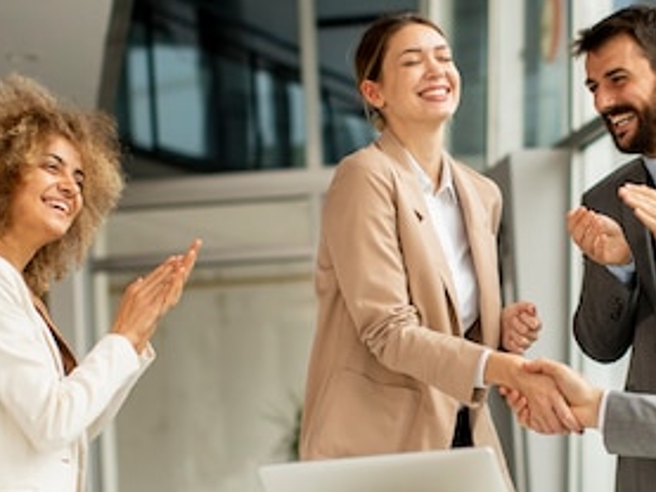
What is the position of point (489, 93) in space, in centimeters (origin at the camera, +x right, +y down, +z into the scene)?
(93, -88, 1018)

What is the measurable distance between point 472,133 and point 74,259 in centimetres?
742

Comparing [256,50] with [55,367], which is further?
[256,50]

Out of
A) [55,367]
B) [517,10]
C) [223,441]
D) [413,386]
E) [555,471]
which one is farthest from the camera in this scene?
[223,441]

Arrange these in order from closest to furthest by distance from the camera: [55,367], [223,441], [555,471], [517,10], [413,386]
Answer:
[55,367] → [413,386] → [555,471] → [517,10] → [223,441]

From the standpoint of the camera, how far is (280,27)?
1282cm

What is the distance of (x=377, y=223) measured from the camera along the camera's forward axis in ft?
10.8

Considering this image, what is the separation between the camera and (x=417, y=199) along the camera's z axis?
11.0ft

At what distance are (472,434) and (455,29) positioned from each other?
27.4 ft

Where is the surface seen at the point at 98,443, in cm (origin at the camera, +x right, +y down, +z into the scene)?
(-166, 143, 1298)

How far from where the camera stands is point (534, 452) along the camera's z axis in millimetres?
8154

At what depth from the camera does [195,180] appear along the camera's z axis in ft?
41.6

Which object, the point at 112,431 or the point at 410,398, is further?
the point at 112,431

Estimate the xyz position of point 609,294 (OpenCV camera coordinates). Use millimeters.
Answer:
(551, 95, 3437)

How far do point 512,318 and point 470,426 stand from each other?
0.22 m

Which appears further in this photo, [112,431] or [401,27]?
[112,431]

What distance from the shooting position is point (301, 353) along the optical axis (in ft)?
41.9

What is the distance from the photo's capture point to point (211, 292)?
12.8 metres

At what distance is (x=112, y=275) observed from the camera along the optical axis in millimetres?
12999

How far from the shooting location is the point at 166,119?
502 inches

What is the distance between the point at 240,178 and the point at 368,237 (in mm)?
9461

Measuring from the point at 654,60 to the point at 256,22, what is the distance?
947 cm

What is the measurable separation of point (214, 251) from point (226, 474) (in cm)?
158
